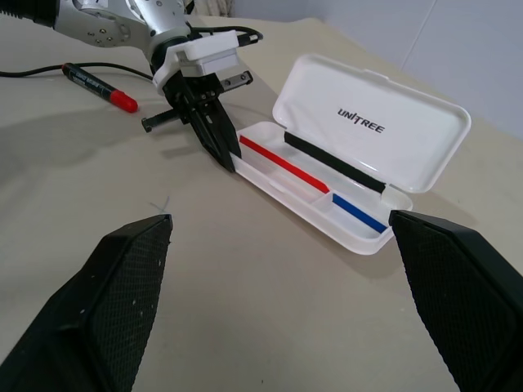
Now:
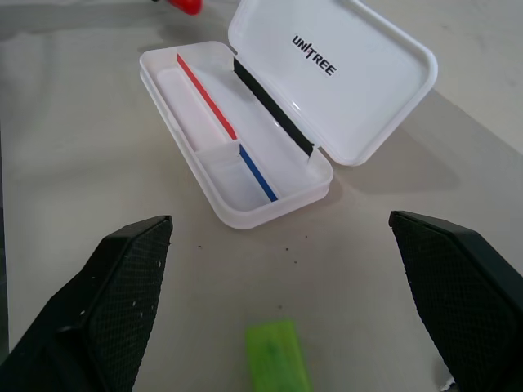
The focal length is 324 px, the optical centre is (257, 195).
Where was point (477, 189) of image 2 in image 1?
hidden
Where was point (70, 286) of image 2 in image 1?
on the gripper
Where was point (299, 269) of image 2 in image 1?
out of view
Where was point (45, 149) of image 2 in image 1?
out of view
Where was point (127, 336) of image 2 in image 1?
on the gripper
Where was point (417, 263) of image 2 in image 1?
on the gripper
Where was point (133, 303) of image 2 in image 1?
on the gripper
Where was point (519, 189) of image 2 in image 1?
hidden
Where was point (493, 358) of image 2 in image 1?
on the gripper
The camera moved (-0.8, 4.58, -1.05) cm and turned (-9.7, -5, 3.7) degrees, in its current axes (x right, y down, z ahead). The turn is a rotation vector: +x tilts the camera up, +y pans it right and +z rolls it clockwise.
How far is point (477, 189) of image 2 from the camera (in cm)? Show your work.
Match in image 1: hidden, so can't triangulate
Estimated depth ≈ 24.8 cm
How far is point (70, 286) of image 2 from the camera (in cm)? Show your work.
Match in image 1: it moves with the camera, so can't triangulate
Estimated depth ≈ 6.3 cm
